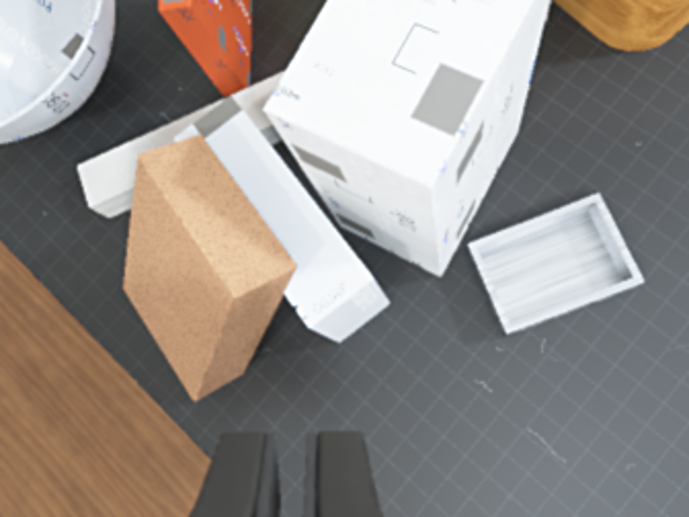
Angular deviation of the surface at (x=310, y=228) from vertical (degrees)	90
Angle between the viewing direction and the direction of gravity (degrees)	15
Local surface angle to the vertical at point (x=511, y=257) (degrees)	90
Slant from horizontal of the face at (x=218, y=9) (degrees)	90
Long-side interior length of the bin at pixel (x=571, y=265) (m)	0.062
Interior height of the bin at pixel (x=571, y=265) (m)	0.018
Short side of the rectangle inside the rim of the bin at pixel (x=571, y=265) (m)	0.041
